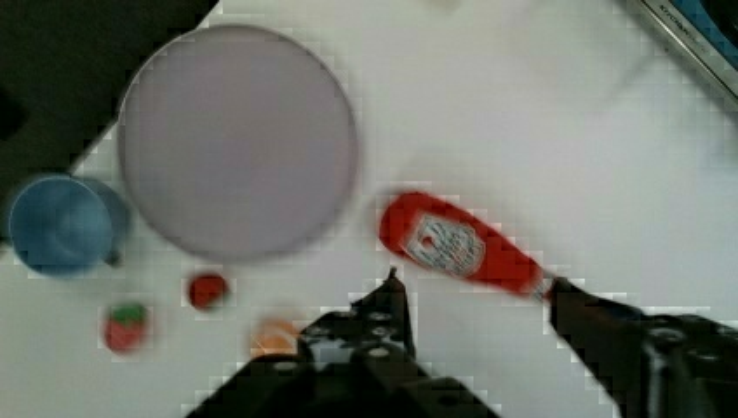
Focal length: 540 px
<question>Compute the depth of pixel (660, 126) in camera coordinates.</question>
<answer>590 millimeters</answer>
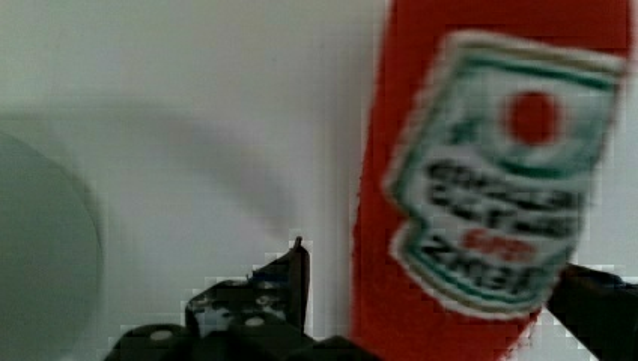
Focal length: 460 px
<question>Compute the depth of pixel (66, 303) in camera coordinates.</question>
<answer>180 millimeters</answer>
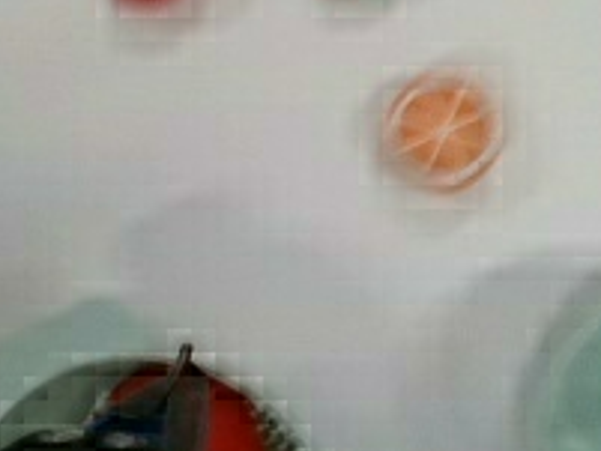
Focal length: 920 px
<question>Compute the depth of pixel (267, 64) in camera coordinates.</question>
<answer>474 millimeters</answer>
